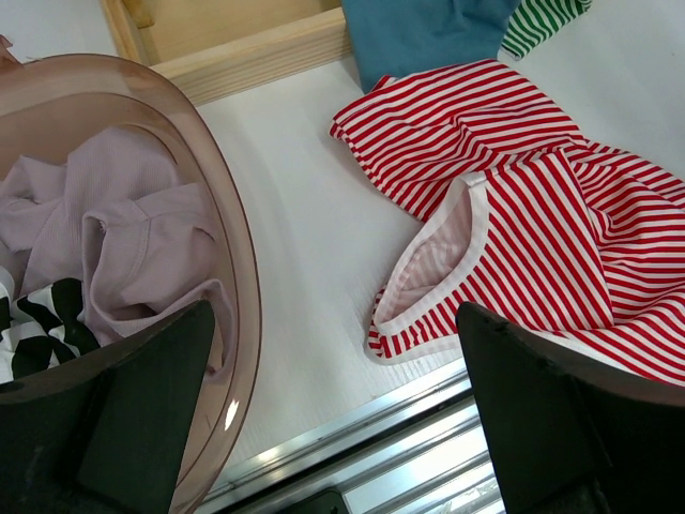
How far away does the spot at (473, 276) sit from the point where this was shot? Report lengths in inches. 14.0 inches.
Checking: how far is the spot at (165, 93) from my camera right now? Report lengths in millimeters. 295 millimeters.
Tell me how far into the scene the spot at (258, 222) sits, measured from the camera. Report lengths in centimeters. 38.6 centimeters.
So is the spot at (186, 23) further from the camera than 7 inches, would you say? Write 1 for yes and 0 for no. 1
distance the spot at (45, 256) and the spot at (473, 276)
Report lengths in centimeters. 32.6 centimeters.
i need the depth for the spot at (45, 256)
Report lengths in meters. 0.286 meters.
